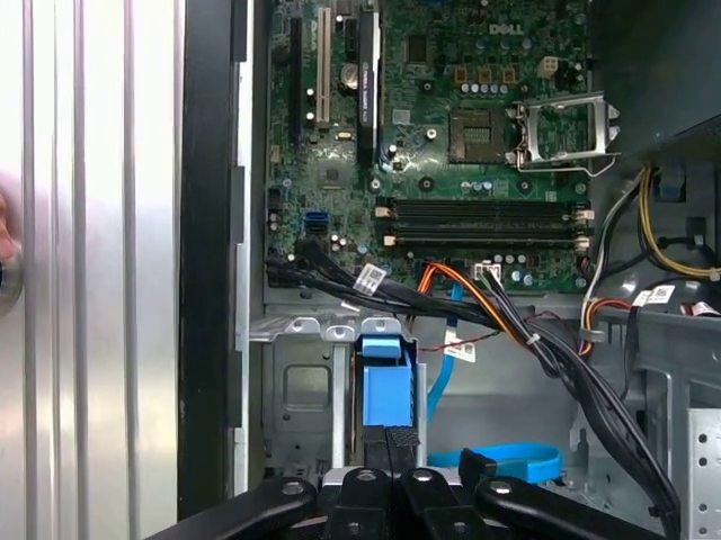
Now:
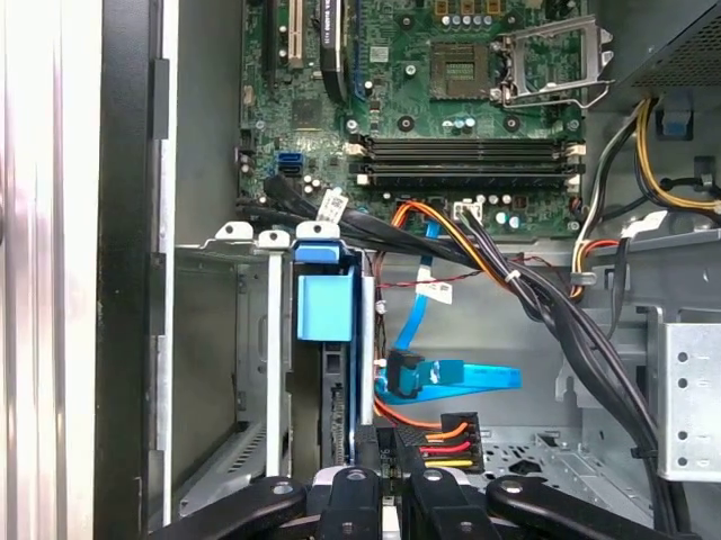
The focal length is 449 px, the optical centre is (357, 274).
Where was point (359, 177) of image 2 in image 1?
[386, 238]
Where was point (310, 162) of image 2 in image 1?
[335, 220]
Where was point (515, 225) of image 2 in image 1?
[529, 282]
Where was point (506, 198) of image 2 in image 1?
[521, 258]
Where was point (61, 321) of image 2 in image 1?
[83, 370]
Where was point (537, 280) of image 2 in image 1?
[556, 342]
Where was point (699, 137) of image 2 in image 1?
[690, 200]
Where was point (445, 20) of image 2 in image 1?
[464, 88]
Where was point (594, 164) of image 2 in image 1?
[599, 225]
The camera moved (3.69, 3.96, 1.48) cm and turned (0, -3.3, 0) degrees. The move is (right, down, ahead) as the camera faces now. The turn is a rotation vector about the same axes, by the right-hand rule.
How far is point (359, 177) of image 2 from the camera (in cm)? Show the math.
In image 1: (386, 238)
Lens distortion: small
Corrected for the turn = (386, 238) rotated by (0, 3.3, 0) degrees = (412, 238)
Parallax in y = 238 - 177 = 61 px
Pixels from centre = 238 - 274 = -36 px
Depth = (focal length * move down - pixels from centre * move ahead) / parallax = (449 * 3.96 - (-36) * 1.48) / 61 = (1778.04 - (-53.28)) / 61 = 1831.32 / 61 = 30.0 cm
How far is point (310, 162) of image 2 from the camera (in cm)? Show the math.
In image 1: (335, 220)
Lens distortion: small
Corrected for the turn = (335, 220) rotated by (0, 3.3, 0) degrees = (361, 220)
Parallax in y = 220 - 162 = 58 px
Pixels from centre = 220 - 274 = -54 px
Depth = (focal length * move down - pixels from centre * move ahead) / parallax = (449 * 3.96 - (-54) * 1.48) / 58 = (1778.04 - (-79.92)) / 58 = 1857.96 / 58 = 32.0 cm
